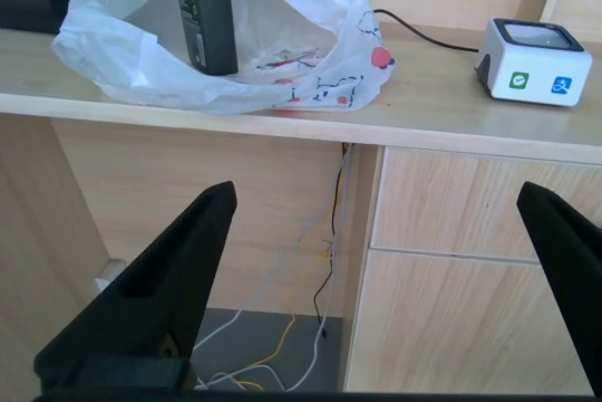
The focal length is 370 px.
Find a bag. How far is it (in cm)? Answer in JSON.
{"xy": [339, 65], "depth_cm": 35.4}
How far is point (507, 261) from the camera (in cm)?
42.9
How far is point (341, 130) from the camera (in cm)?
32.9
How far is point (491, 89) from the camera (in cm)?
40.2
